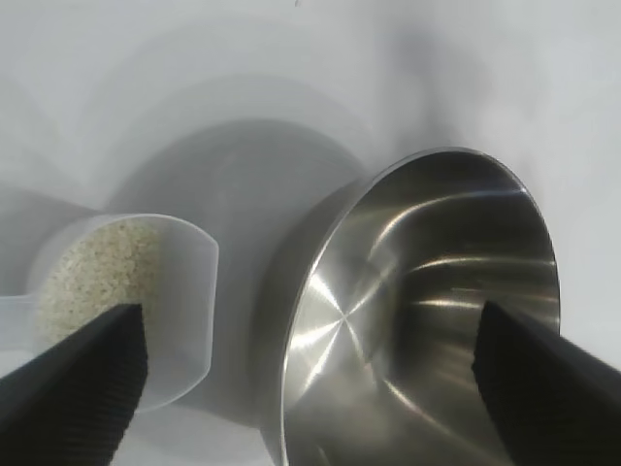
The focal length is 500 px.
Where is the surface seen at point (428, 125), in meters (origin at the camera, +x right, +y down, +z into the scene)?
(0.087, -0.074, 0.392)

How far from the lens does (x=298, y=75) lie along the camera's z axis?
326mm

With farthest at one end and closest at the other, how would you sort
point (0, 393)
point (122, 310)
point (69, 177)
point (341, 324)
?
point (341, 324)
point (69, 177)
point (122, 310)
point (0, 393)

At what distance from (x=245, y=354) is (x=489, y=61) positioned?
32.1cm

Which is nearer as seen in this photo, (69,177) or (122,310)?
(122,310)

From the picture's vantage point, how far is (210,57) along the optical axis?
0.290 m

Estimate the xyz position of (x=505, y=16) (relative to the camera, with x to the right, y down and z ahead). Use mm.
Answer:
(169, -183, 452)

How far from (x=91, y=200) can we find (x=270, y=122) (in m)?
0.116

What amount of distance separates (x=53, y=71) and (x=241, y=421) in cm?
22.2

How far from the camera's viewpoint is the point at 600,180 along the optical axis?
542 millimetres

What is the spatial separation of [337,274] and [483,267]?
96 mm

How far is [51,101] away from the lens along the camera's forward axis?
0.242 metres

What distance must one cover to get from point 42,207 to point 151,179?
0.054 metres

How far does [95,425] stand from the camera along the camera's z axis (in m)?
0.092

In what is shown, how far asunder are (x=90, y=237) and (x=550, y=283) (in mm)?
259

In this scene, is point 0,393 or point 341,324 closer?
point 0,393

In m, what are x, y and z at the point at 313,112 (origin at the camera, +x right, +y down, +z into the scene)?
(-0.002, -0.072, 0.333)

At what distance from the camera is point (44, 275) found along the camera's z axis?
0.777 feet

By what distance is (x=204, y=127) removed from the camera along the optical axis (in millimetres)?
289

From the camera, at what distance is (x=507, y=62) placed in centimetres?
45.3

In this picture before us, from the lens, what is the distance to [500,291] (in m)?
0.323

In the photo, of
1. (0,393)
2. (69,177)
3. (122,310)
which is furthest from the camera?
(69,177)

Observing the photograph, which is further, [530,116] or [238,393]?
[530,116]
